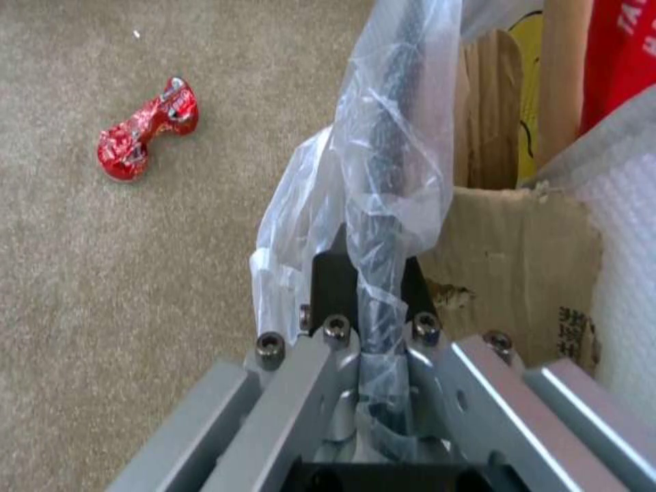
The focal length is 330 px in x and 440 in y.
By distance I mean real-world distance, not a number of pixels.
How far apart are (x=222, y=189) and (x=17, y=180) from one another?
22.7 centimetres

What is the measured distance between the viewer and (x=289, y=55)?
20.43 inches

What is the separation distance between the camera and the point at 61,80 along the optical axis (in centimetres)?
43.3

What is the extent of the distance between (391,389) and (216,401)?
0.167ft

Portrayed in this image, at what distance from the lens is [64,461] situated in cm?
30.0

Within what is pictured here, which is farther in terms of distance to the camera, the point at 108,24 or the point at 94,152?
the point at 108,24

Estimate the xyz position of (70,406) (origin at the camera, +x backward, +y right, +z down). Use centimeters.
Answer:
(-31.4, -24.4, 11.3)

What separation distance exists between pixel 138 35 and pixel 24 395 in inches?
14.88

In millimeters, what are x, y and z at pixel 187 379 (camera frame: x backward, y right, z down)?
(-340, -143, 101)

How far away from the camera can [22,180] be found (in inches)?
14.93

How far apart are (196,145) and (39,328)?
0.738 feet

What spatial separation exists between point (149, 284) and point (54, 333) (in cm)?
9.3

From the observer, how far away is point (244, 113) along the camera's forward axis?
466mm

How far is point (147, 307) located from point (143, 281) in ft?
0.08

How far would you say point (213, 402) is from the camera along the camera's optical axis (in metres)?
0.07

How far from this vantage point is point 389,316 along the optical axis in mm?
101

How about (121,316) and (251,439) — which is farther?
(121,316)

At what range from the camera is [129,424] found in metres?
0.32

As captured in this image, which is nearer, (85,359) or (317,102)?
(85,359)

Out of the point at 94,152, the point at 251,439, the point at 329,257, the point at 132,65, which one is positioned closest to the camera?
the point at 251,439

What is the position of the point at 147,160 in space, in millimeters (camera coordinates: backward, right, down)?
(-415, -224, -82)

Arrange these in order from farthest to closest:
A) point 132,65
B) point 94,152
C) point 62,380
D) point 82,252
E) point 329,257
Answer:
point 132,65 > point 94,152 > point 82,252 > point 62,380 > point 329,257

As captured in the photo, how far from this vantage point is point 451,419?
0.294ft
